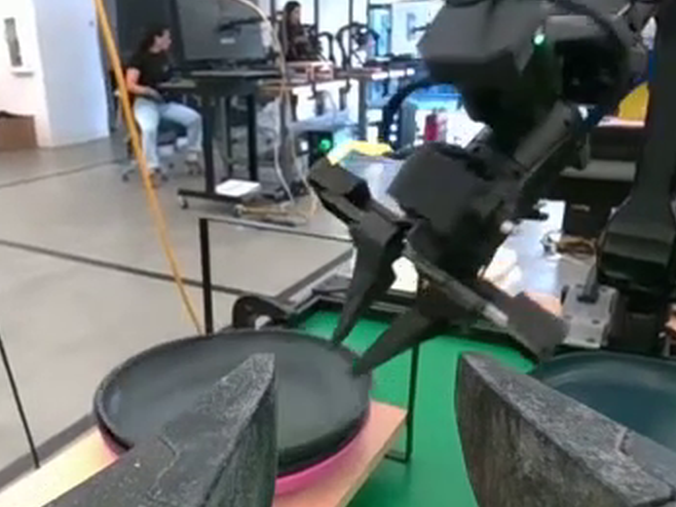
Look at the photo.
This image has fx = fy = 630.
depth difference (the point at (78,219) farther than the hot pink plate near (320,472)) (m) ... 3.81
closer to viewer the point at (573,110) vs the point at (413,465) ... point at (573,110)
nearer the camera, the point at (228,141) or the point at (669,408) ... point at (669,408)
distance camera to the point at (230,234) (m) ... 3.93
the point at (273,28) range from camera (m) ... 4.38
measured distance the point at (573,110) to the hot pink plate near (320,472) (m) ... 0.28
